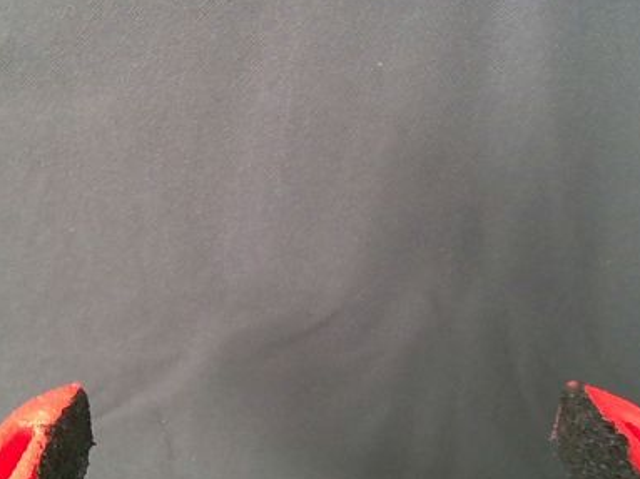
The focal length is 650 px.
[request] How far away does point (226,4) sit from the point where this was shot in centimetres? Leave out the unit.
[reply] 16
[request] What depth would a depth sensor at the camera report for point (558,44) in centimetres? Leave out the unit.
[reply] 16
[request] Point (490,431) from point (179,107), distance in centimetres? Leave out the unit.
[reply] 12
[request] Out of point (30,426) and point (179,107), which one is the farther away?
[reply] point (179,107)
[request] what's the real distance point (284,52) to point (30,426)
(in centimetres) Leave out the unit.
[reply] 11
